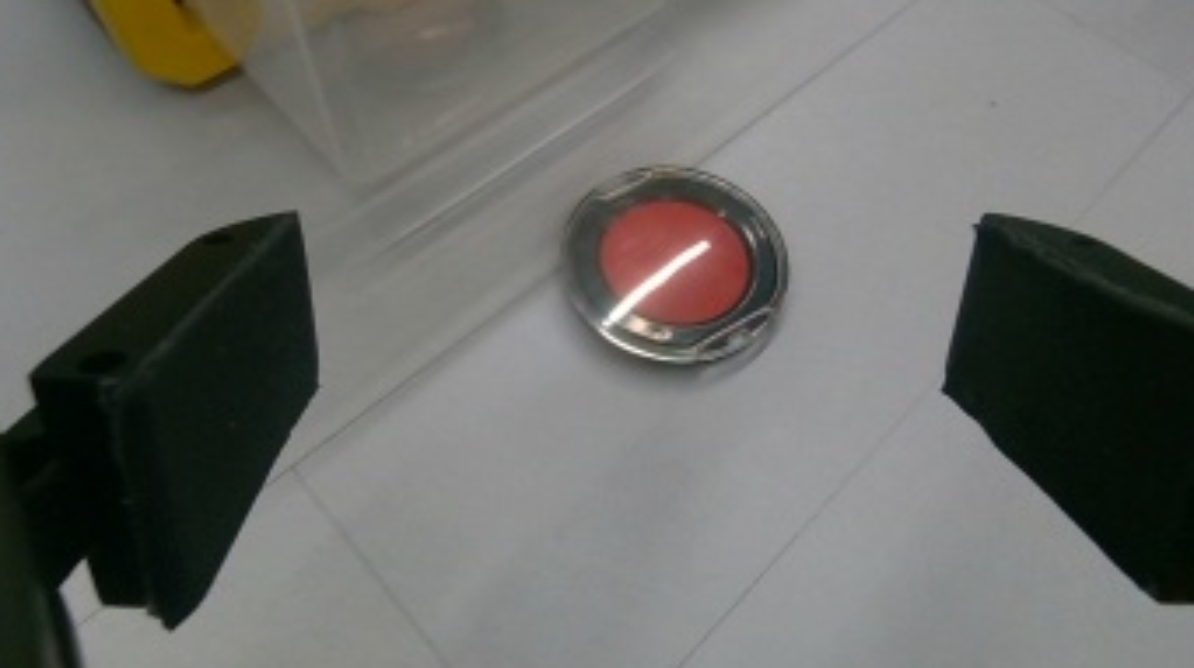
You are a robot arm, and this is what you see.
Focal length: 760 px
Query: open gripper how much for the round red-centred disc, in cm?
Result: About 4.0 centimetres
